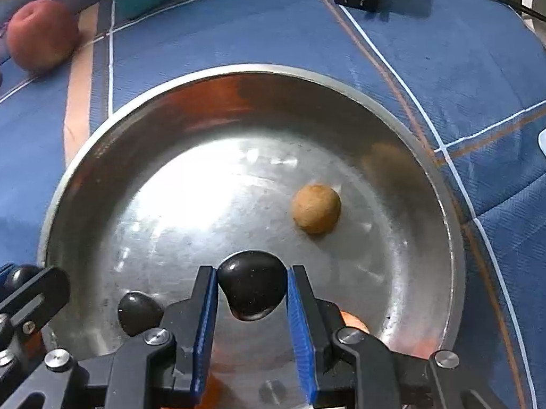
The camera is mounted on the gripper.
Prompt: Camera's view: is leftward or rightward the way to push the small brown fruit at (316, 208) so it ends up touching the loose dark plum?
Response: leftward

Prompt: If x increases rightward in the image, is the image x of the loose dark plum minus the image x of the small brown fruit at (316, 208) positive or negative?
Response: negative

